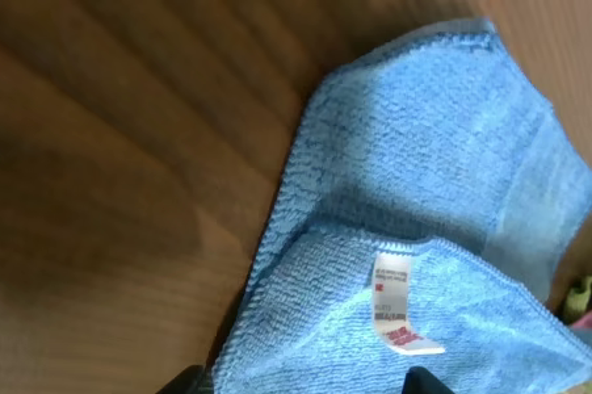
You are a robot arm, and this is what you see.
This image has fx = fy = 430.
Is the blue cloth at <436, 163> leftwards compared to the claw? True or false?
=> False
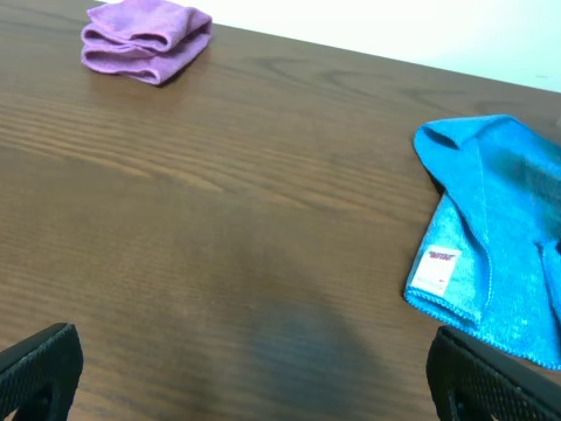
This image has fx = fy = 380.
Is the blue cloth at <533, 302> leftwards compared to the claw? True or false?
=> False
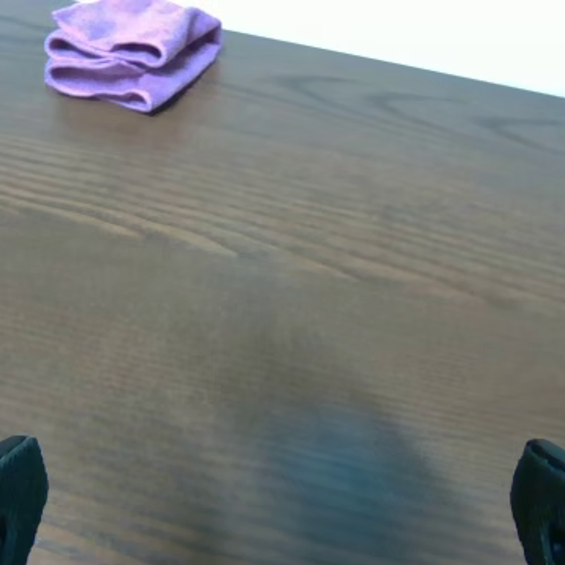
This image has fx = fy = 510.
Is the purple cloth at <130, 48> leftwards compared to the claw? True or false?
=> True
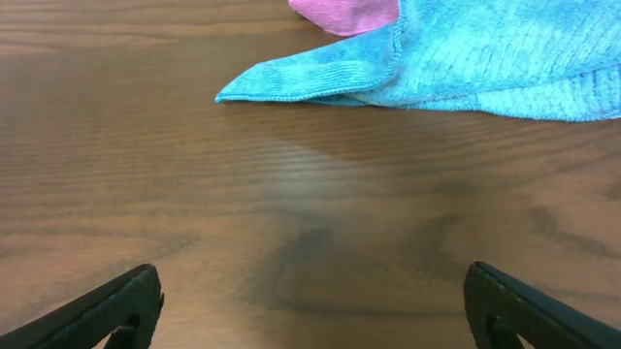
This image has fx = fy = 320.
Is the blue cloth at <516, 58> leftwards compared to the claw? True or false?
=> False
